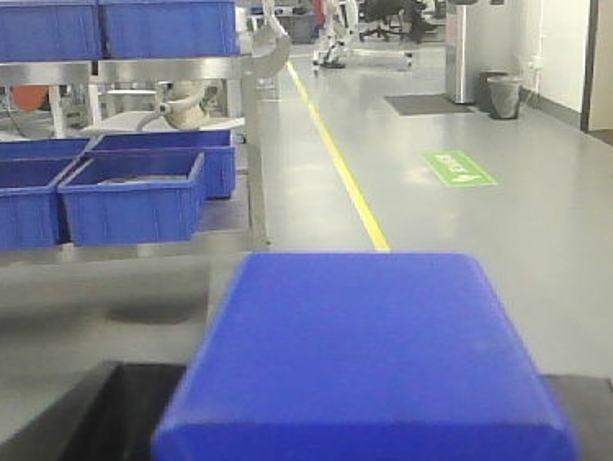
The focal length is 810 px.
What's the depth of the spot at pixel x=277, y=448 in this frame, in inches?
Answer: 3.1 inches
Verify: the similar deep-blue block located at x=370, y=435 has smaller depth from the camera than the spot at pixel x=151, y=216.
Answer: Yes
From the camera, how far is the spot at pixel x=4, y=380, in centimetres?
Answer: 221.0 centimetres
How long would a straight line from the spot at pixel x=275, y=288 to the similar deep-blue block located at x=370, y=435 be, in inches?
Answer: 1.6 inches
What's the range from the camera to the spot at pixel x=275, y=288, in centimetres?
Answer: 11.7 centimetres
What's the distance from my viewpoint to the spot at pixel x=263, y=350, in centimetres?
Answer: 9.8 centimetres
